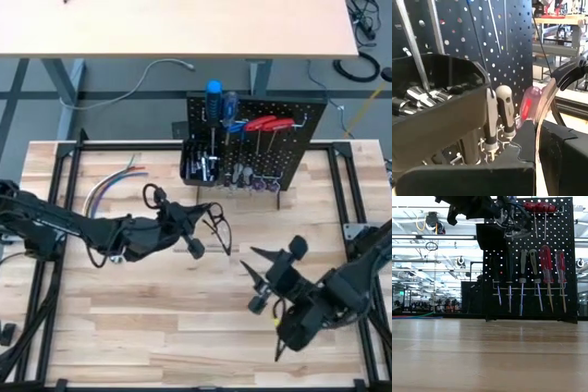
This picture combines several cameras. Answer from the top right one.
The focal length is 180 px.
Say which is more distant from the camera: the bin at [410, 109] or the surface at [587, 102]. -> The surface at [587, 102].
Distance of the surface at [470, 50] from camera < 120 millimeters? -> No.
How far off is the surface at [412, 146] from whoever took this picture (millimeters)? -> About 124 millimeters.
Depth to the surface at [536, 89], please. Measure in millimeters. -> About 255 millimeters.
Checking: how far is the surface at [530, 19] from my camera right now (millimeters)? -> About 347 millimeters.
